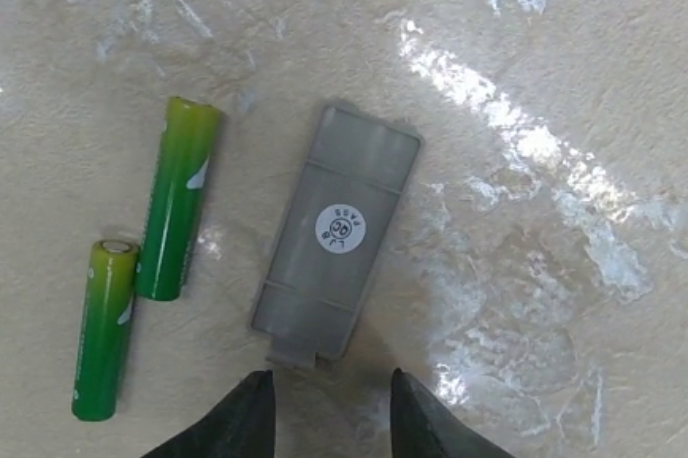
remaining gripper advance to the battery @ 192,122? Tell me briefly. -> I'd say 2.5 centimeters.
Sideways, where's the battery @ 192,122 compared to the fingertips? Tell me briefly. -> Just about 2.7 centimeters left.
